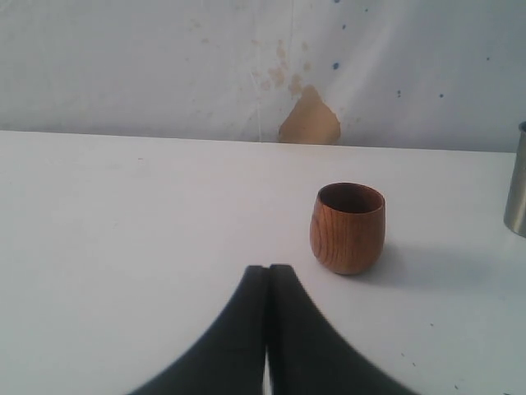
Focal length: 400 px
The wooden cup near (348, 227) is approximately 0.07 m in width.
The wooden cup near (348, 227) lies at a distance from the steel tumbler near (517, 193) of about 0.24 m.
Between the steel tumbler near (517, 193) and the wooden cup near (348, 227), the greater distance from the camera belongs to the steel tumbler.
